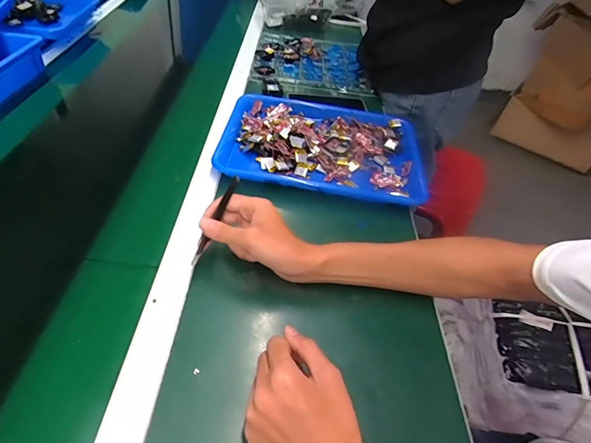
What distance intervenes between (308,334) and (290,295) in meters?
0.052

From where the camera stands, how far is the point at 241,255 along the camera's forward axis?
1.452 feet

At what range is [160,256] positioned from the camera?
0.455 metres

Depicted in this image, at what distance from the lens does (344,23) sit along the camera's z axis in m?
1.143

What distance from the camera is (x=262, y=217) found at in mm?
424

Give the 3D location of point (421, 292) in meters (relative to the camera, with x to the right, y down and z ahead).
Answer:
(0.147, 0.085, 0.455)

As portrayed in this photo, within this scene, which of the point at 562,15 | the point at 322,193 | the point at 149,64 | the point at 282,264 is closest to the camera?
the point at 282,264

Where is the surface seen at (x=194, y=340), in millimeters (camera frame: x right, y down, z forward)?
(-109, 128, 389)

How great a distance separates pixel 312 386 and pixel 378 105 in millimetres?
642

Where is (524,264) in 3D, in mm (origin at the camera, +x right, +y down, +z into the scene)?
(245, 46, 424)

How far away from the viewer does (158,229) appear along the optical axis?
0.485 meters

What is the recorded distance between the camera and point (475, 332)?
36.56 inches

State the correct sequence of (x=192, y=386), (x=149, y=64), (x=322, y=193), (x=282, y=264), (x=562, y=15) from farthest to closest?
(x=562, y=15) → (x=149, y=64) → (x=322, y=193) → (x=282, y=264) → (x=192, y=386)

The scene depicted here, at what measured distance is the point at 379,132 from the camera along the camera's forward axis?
68.6cm

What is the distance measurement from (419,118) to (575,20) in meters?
1.439

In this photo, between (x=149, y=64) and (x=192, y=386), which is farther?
(x=149, y=64)

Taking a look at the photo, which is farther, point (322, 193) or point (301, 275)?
point (322, 193)

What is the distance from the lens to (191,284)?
43.1 centimetres

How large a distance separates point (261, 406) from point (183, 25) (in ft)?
7.242

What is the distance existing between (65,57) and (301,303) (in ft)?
2.855

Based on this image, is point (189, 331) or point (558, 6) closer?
point (189, 331)

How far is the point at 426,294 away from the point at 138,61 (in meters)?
1.379

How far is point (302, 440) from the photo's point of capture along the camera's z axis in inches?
11.50
